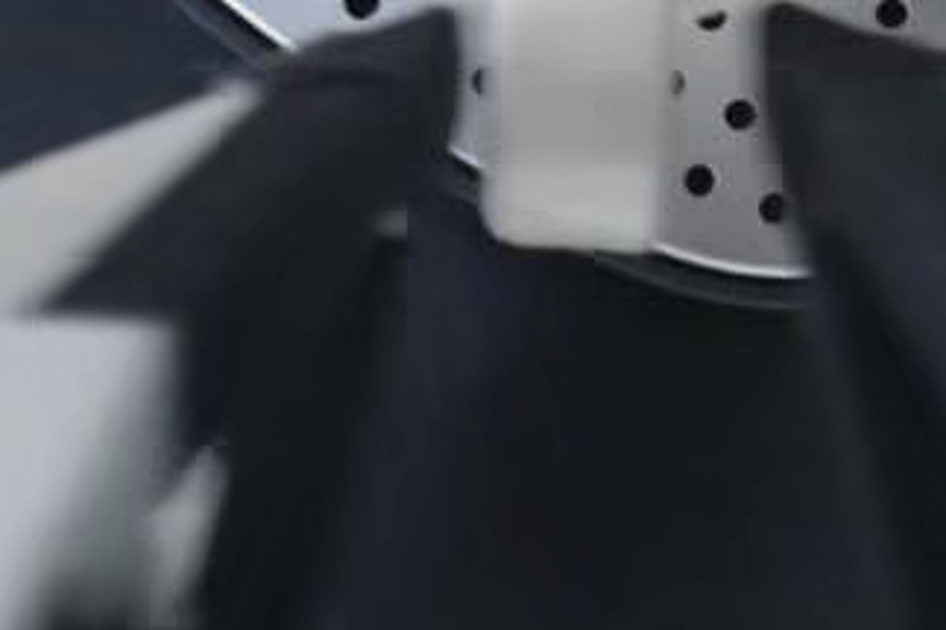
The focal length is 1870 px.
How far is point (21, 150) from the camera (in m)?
0.26
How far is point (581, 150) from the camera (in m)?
0.14
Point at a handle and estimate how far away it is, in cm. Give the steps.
Position in the image: (578, 36)
Endpoints: (491, 103), (670, 108)
Size in the image = sqrt((670 - 491)^2 + (108 - 103)^2) = 179 px
Real size: about 1.4 cm
Depth = focal length * real size / size in the image = 1870 * 1.4 / 179 = 14.6 cm
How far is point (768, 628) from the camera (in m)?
0.25
